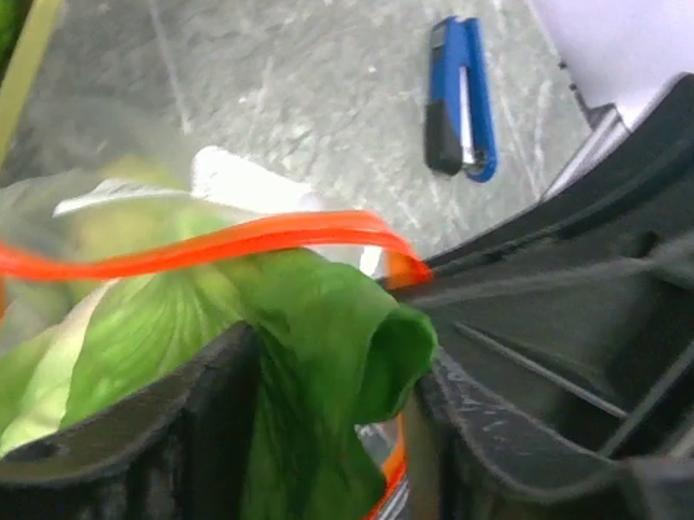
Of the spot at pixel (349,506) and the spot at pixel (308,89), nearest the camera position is the spot at pixel (349,506).
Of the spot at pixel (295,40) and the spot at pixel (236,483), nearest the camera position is the spot at pixel (236,483).
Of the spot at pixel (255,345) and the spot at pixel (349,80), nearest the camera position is the spot at pixel (255,345).
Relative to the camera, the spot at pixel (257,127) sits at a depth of 47 cm.
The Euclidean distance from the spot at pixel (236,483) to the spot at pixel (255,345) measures 4 cm.
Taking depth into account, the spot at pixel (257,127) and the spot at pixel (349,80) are 10 cm apart.
